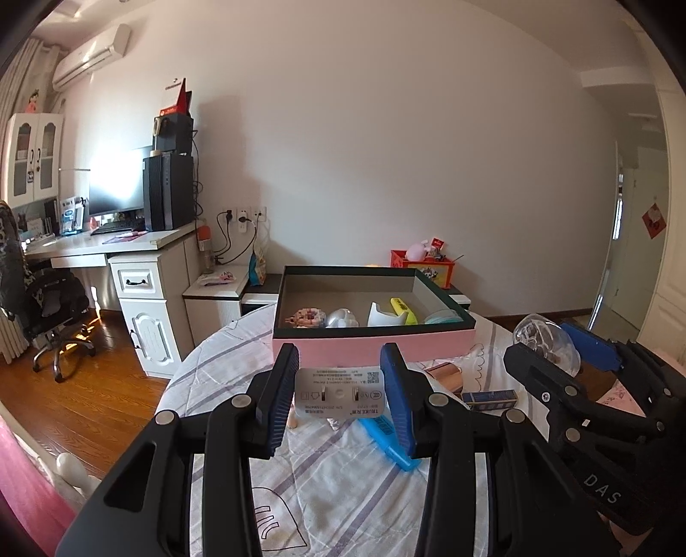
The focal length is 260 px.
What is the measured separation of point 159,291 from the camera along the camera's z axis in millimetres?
931

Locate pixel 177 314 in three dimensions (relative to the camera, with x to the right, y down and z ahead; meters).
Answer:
(-0.741, 0.150, 1.063)

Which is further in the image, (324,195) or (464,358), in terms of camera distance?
(324,195)

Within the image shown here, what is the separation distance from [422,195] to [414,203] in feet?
0.234

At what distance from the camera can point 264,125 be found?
122.5 cm

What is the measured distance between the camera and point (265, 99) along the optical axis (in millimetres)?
1170

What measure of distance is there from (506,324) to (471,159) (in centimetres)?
132.7

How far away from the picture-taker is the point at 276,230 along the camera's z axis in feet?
4.705

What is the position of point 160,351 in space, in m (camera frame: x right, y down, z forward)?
(-0.852, 0.339, 1.040)

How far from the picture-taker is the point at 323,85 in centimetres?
117.7

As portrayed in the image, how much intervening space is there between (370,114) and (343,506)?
1585 millimetres

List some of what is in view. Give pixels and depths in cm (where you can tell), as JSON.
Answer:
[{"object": "desk", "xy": [107, 249]}, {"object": "toy", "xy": [307, 318], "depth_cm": 39.5}, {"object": "yellow highlighter", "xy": [401, 307]}, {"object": "white power adapter", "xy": [339, 392], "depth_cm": 10.2}, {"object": "dark blue tube", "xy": [491, 397], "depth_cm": 25.2}, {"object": "pink box", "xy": [373, 341], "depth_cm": 32.1}]

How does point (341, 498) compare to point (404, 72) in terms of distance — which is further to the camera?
point (404, 72)

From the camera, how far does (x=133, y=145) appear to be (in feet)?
3.693

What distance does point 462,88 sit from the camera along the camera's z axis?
122.0cm

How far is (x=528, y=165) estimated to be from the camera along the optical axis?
4.702ft

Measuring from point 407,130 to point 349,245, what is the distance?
77.1cm

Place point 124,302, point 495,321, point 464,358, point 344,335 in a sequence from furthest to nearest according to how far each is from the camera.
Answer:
point 495,321
point 124,302
point 464,358
point 344,335
